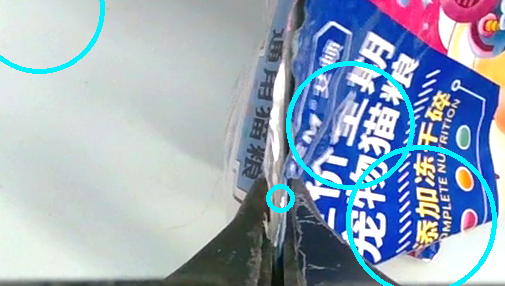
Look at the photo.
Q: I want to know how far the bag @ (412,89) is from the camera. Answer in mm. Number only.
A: 194
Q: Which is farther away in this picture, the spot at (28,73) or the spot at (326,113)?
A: spot at (28,73)
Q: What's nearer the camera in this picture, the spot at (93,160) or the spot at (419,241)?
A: spot at (419,241)
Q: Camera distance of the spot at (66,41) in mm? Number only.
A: 535
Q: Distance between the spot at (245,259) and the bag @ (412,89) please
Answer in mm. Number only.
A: 131
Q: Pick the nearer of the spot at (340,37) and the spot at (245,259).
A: spot at (245,259)
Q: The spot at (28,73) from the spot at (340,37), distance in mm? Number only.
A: 475
